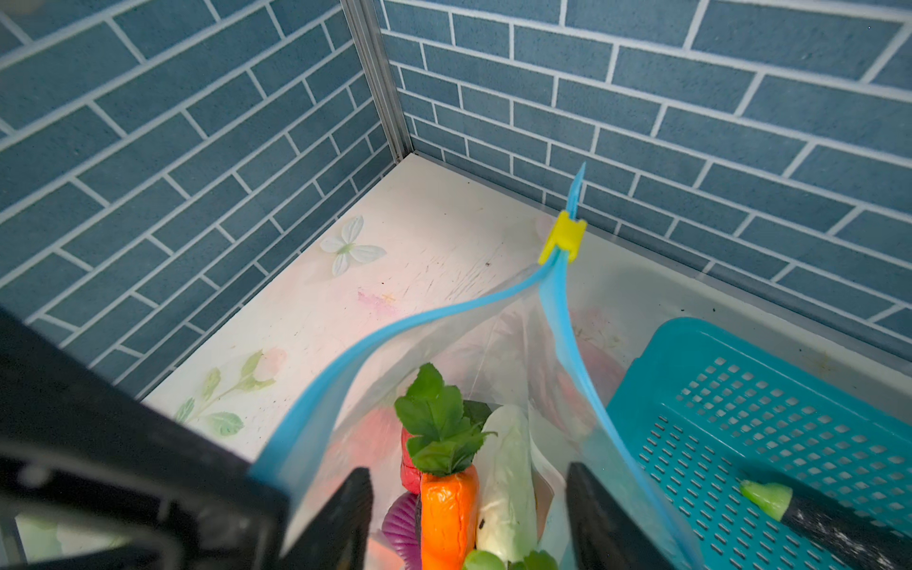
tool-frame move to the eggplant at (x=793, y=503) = right: 28.6 centimeters; down: 18.4 centimeters; forward: 10.7 centimeters
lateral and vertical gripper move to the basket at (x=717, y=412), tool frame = right: 24.8 centimeters; down: 14.4 centimeters
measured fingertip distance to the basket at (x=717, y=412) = 33.2 centimeters
